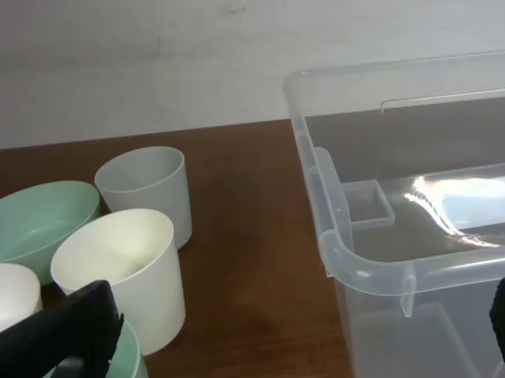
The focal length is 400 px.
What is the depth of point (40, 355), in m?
0.069
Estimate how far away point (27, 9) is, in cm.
51.3
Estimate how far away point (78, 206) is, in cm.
42.0
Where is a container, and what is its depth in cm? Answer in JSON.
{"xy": [498, 166], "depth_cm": 45.2}
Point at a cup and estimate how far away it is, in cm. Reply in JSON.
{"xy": [151, 165], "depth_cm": 37.5}
